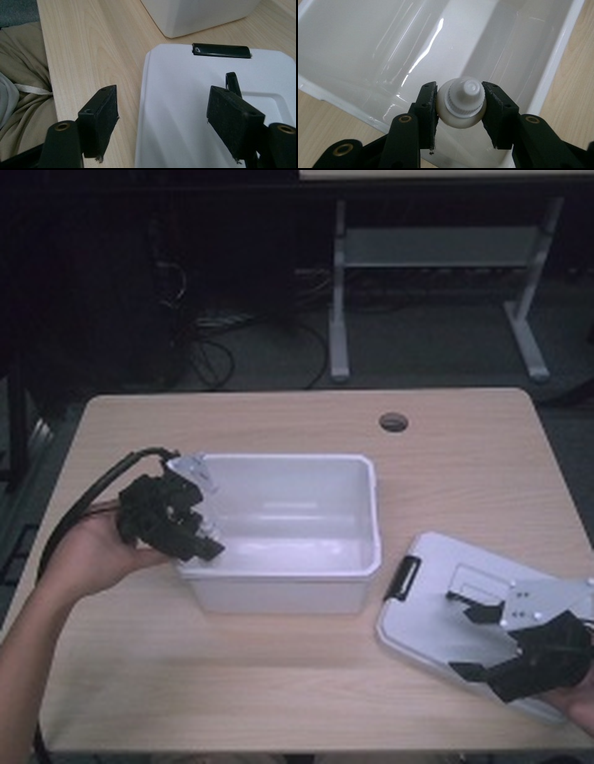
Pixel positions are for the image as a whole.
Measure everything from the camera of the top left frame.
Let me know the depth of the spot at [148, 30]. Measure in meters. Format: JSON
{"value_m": 0.234}

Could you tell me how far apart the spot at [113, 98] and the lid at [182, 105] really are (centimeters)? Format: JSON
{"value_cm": 7.8}

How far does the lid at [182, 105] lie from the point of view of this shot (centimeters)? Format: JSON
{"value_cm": 14.8}

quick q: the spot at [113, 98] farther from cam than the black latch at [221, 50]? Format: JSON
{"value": false}

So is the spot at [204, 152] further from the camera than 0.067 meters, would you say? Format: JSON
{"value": true}

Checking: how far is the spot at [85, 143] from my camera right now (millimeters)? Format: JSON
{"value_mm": 72}

